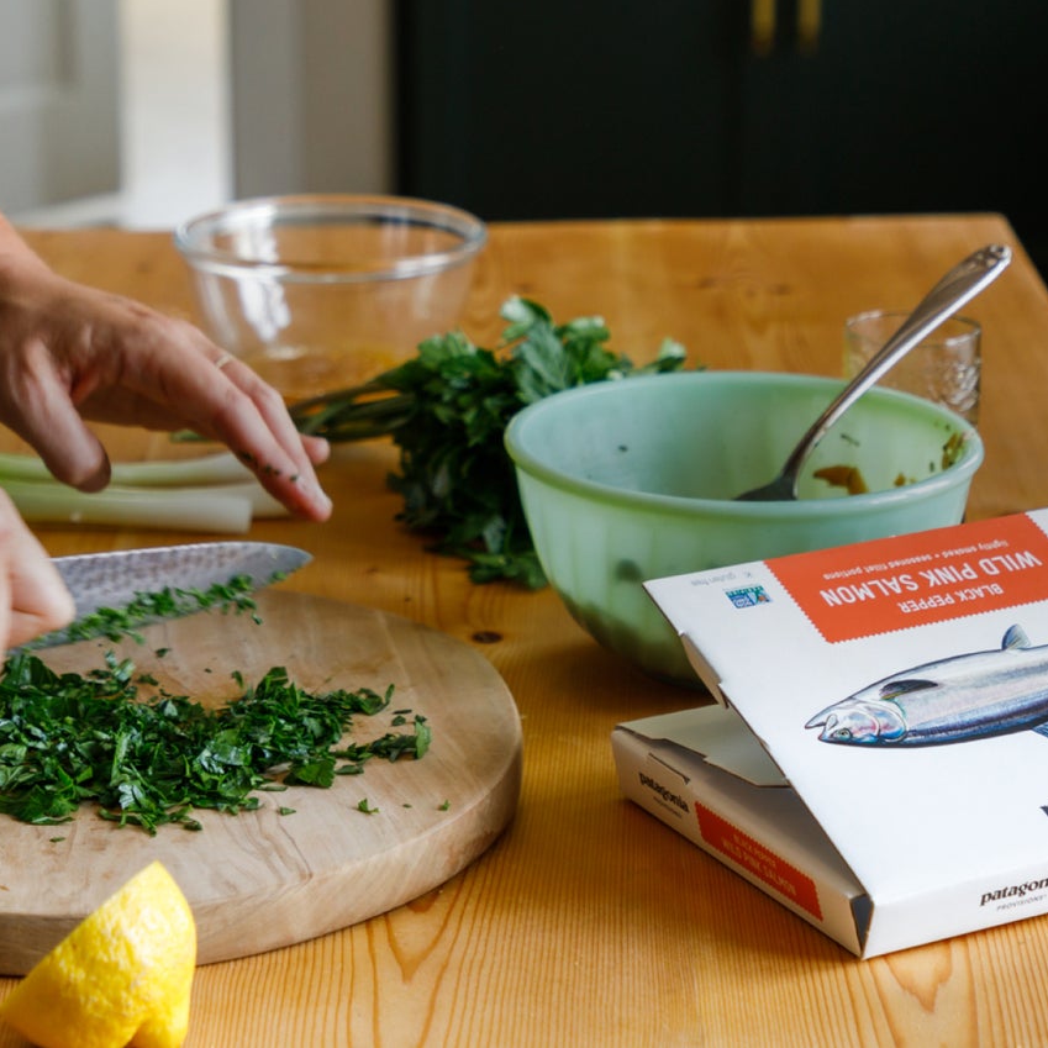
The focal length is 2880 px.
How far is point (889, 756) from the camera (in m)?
1.012
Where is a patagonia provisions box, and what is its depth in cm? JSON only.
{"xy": [988, 726], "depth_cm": 102.8}
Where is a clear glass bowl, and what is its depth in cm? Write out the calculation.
Position in the image: (331, 283)
Edge pixels: (198, 291), (469, 273)
Apparent span = √((469 − 198)² + (291 − 273)²) = 272 px
Real span ≈ 14.8 cm
Distance = focal length × real span ÷ apparent span = 2880 × 14.8 ÷ 272 = 156.7 cm
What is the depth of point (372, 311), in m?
1.540
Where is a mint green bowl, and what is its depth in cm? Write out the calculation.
Position in the image: (686, 482)
Edge pixels: (528, 520), (974, 438)
Apparent span = √((974 − 528)² + (520 − 438)²) = 453 px
Real span ≈ 19.6 cm
Distance = focal length × real span ÷ apparent span = 2880 × 19.6 ÷ 453 = 124.6 cm
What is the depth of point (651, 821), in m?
1.091
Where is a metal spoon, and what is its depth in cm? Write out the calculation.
Position in the image: (890, 357)
Edge pixels: (752, 500), (999, 246)
Apparent span = √((999 − 752)² + (500 − 246)²) = 354 px
Real span ≈ 15.4 cm
Distance = focal length × real span ÷ apparent span = 2880 × 15.4 ÷ 354 = 125.3 cm
